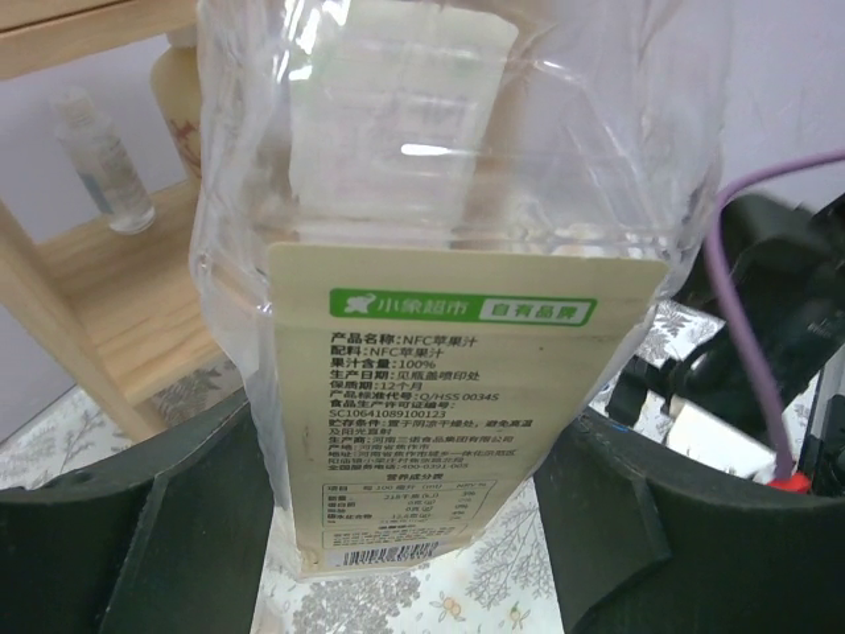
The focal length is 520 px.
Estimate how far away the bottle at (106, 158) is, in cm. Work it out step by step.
Real size ≈ 4.0 cm
Endpoints: (78, 175), (124, 149)
Size in pixels = √((124 - 78)² + (175 - 149)²) = 53 px
Distance from the camera = focal length × real size / size in pixels = 520 × 4.0 / 53 = 39.2 cm
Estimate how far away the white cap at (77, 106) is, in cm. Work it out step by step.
Real size ≈ 2.5 cm
Endpoints: (58, 116), (90, 100)
Size in pixels = √((90 - 58)² + (116 - 100)²) = 36 px
Distance from the camera = focal length × real size / size in pixels = 520 × 2.5 / 36 = 36.1 cm
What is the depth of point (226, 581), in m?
0.10
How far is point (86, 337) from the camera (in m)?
0.36
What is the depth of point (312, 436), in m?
0.09
